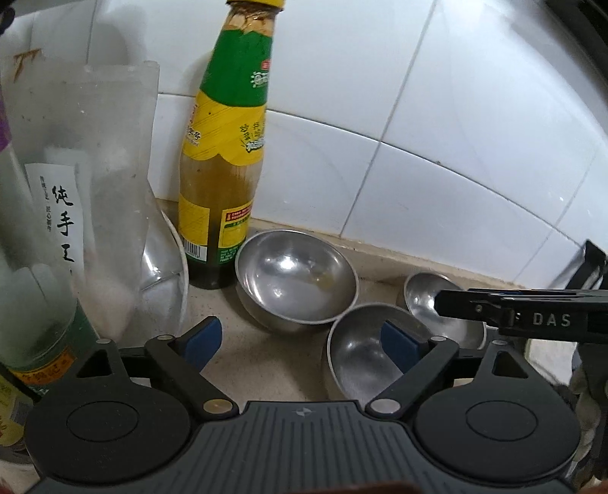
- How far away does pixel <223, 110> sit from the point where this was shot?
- 16.6 cm
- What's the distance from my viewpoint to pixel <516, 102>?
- 21.0 cm
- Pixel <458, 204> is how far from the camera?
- 30.3 cm
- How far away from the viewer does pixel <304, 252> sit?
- 29.2 cm
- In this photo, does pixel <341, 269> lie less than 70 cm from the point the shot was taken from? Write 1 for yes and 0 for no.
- 1
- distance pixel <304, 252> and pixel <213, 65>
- 19.7 cm
